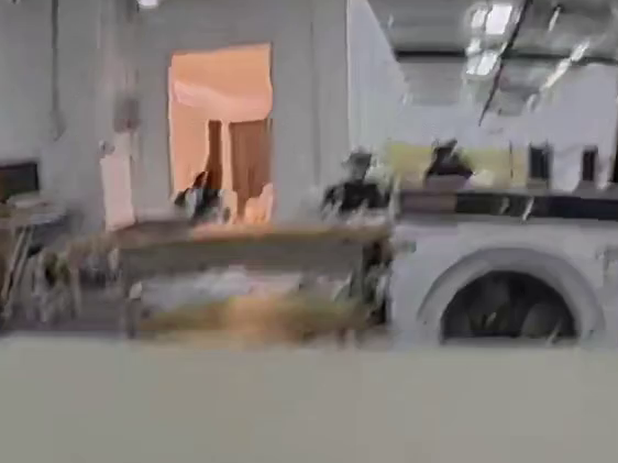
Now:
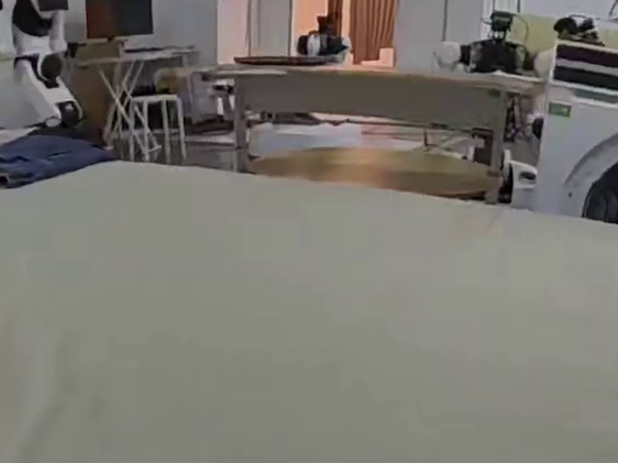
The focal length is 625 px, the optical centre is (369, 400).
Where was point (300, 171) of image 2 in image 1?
[190, 325]
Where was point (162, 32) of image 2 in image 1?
[49, 192]
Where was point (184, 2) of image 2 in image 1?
[68, 161]
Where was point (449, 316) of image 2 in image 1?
[290, 453]
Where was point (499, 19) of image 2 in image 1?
[359, 158]
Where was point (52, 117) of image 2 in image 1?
out of view
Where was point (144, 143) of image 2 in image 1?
[41, 303]
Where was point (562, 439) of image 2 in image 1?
out of view
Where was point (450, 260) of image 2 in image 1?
[298, 403]
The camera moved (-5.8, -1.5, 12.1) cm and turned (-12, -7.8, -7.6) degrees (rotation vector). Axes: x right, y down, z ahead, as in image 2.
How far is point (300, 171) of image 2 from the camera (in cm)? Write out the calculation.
Match in image 1: (190, 325)
Lens distortion: too large to triangulate
Estimated depth ≈ 173.3 cm
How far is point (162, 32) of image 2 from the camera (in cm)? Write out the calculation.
Match in image 1: (49, 192)
Lens distortion: too large to triangulate
Estimated depth ≈ 526.7 cm
